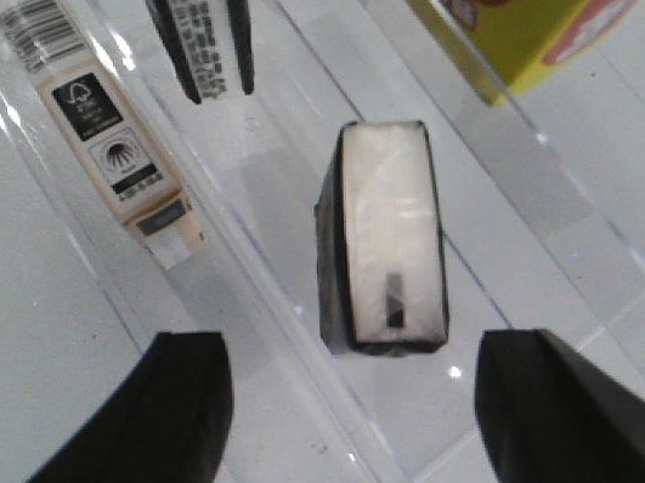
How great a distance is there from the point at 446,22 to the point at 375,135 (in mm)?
34

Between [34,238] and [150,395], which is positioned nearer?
[150,395]

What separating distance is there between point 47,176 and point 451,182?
19.5 cm

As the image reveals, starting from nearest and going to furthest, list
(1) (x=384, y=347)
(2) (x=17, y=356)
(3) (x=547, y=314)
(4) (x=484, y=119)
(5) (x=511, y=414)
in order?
(5) (x=511, y=414) < (1) (x=384, y=347) < (4) (x=484, y=119) < (2) (x=17, y=356) < (3) (x=547, y=314)

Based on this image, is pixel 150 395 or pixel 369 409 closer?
pixel 150 395

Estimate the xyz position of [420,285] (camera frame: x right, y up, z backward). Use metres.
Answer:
(0.022, -0.010, -0.135)

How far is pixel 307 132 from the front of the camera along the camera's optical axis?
30.2 cm

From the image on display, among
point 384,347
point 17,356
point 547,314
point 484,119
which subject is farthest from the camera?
point 547,314

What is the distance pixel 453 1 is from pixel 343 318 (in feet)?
0.259

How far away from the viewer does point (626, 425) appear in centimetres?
7.8

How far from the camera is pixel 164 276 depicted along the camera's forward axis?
279mm

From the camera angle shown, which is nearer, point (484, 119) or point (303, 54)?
point (484, 119)

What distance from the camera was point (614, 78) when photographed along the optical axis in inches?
12.86

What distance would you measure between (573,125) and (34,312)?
284 mm

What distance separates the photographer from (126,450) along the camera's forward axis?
0.083 metres

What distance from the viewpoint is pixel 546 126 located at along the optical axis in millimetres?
320

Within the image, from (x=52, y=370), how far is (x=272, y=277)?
102 millimetres

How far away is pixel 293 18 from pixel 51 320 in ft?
0.624

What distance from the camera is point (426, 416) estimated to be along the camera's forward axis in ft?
0.908

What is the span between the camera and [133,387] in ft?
0.316

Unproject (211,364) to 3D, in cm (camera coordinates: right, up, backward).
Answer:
(-1.9, -2.1, -10.3)

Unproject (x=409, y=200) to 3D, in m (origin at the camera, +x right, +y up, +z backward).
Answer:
(0.020, 0.010, -0.139)

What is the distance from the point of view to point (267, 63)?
0.308 metres
